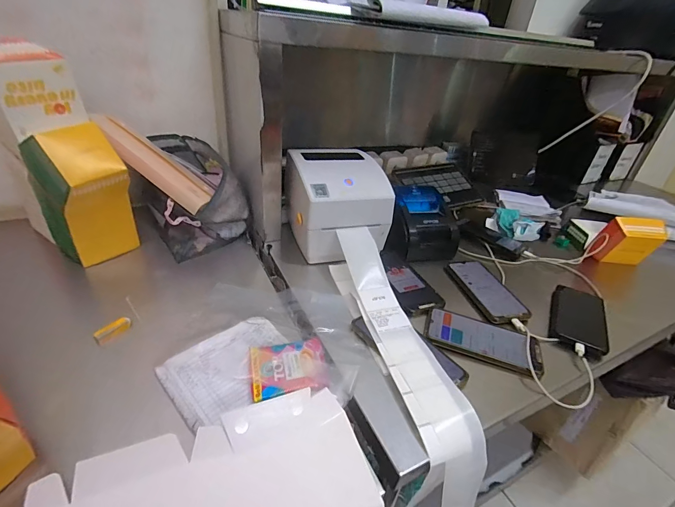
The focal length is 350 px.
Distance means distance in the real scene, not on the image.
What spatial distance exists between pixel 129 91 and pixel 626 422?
1.424m

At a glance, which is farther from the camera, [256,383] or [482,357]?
[482,357]

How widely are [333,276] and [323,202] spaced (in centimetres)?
14.2

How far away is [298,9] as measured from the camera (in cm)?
55.4

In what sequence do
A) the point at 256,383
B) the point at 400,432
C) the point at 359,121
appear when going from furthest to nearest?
the point at 359,121, the point at 256,383, the point at 400,432

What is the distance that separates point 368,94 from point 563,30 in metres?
0.710

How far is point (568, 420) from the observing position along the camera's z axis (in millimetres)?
1020

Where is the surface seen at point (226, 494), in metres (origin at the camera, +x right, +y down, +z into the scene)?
(-0.112, 0.244, 0.350)

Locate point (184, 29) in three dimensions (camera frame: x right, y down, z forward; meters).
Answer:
(-0.325, -0.476, 0.733)

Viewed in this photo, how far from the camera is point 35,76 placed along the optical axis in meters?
0.519

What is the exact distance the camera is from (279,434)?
1.293 feet

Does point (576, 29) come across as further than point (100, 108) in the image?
Yes

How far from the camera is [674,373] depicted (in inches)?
32.61

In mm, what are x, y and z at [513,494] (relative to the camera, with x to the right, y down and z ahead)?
(567, 777, 1115)

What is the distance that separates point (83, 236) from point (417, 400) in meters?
0.617

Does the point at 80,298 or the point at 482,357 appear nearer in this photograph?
the point at 482,357

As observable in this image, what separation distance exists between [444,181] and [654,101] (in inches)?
34.05

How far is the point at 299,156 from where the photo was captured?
0.688 meters

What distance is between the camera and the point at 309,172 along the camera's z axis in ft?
2.108

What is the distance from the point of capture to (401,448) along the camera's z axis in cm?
40.2

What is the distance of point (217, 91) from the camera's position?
79.8cm

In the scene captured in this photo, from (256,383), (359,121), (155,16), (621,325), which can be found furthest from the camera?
(359,121)

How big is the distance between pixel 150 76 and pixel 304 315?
2.021 feet
